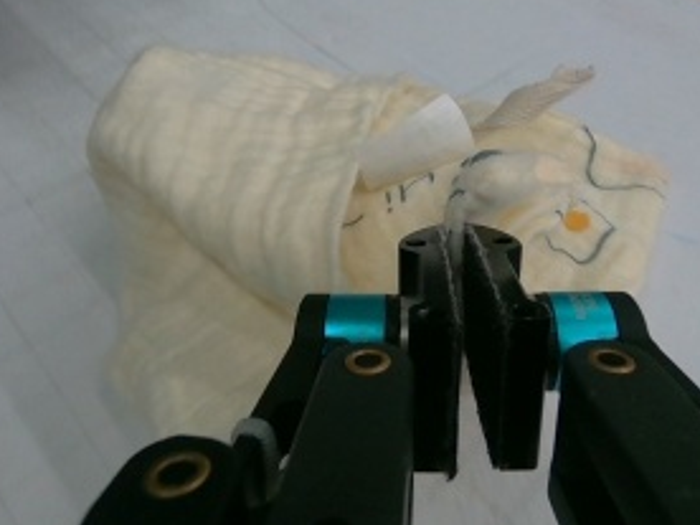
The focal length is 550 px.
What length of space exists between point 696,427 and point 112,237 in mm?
197

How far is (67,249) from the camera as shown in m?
0.204

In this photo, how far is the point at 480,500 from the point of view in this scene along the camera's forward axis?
15.3cm

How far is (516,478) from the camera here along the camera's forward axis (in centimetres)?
15.7

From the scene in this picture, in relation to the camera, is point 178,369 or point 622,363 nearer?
point 622,363

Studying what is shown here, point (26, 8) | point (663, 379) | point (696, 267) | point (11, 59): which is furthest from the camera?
point (26, 8)

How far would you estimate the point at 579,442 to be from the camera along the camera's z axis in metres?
0.066

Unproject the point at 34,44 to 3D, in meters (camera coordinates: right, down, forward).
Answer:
(-0.152, -0.106, 0.277)

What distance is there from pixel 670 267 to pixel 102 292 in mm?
207

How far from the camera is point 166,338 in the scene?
7.10 inches

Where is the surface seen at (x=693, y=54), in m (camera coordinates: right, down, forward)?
(0.192, -0.116, 0.289)

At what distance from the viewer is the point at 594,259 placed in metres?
0.191

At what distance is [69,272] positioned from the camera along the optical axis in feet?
0.651

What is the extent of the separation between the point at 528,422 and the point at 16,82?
27.3 centimetres

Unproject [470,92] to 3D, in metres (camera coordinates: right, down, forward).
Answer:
(0.059, -0.083, 0.263)

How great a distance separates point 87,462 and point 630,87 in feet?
0.929

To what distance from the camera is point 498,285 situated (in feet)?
0.276

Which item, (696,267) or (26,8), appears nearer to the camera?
(696,267)

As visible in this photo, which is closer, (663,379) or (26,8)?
(663,379)

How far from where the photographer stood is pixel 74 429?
16.6 cm

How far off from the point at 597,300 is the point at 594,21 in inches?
11.39

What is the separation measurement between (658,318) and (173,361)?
0.165 metres

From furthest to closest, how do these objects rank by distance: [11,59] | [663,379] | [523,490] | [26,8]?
[26,8] > [11,59] > [523,490] > [663,379]
